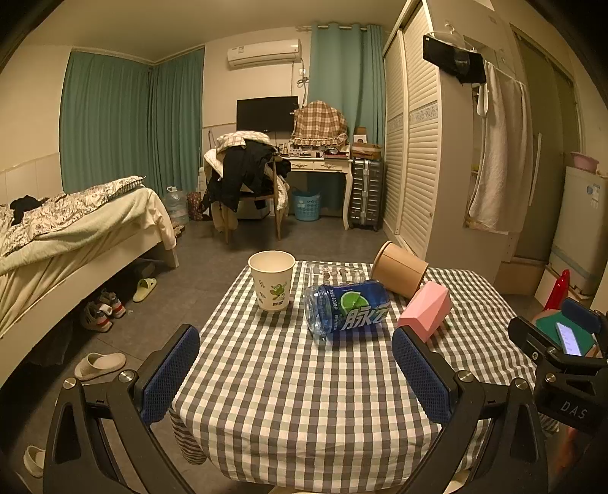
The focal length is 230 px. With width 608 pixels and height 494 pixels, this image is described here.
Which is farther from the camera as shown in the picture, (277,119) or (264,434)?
(277,119)

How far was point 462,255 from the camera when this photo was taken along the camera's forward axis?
109.3 cm

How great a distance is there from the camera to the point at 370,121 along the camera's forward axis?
2.140 meters

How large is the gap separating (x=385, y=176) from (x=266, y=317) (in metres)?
2.352

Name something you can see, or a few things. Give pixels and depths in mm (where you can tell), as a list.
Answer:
- blue-labelled plastic bottle (348, 309): 288 mm
- pink faceted cup (425, 316): 267 mm
- brown paper cup (399, 269): 363 mm
- checked table (304, 399): 221 mm
- bed (68, 236)
- white paper cup (272, 280): 330 mm

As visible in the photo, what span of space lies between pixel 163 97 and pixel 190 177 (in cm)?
137.8

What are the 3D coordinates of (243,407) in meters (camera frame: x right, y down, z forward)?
(-0.056, 0.157, 0.210)

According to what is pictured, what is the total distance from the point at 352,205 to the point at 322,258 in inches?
32.12

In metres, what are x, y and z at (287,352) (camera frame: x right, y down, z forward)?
(-0.011, 0.119, 0.286)

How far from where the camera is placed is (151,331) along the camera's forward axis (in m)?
0.947

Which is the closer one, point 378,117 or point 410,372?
point 410,372

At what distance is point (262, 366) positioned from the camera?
26.3 centimetres

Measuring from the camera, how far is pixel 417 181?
1408 mm

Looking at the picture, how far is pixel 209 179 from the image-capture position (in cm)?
183.8

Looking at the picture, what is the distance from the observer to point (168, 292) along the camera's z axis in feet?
4.097

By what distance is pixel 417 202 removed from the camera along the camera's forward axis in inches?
54.82

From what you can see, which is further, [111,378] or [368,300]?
[111,378]

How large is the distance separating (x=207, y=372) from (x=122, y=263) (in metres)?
1.133
